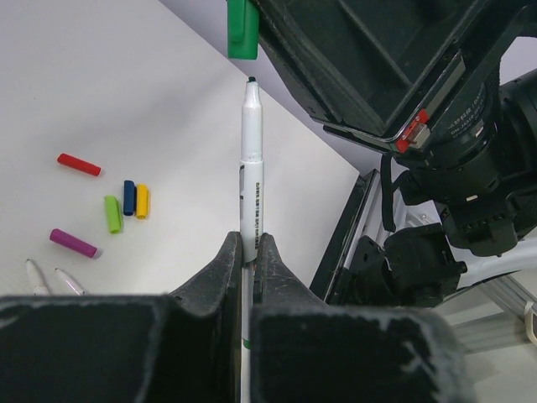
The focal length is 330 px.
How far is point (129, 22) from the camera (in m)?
0.538
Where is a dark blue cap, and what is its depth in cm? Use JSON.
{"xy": [129, 197], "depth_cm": 36.7}
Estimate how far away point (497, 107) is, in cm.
18.8
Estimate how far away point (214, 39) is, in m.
0.640
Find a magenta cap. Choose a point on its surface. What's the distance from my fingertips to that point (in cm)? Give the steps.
Where the fingertips would meet: pixel (270, 245), depth ≈ 14.9 cm
Magenta cap: pixel (73, 244), depth ≈ 31.0 cm
Ahead = object depth - fingertip depth = 31.0 - 14.9 = 16.1 cm
Right of the fingertips ≈ -18.6 cm
Down from the fingertips ≈ 2.0 cm
Straight-line distance = √(ahead² + right² + down²) = √(16.1² + (-18.6)² + 2.0²) = 24.7 cm
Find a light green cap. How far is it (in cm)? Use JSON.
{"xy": [112, 212], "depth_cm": 34.8}
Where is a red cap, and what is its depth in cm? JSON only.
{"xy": [80, 164], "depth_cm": 35.7}
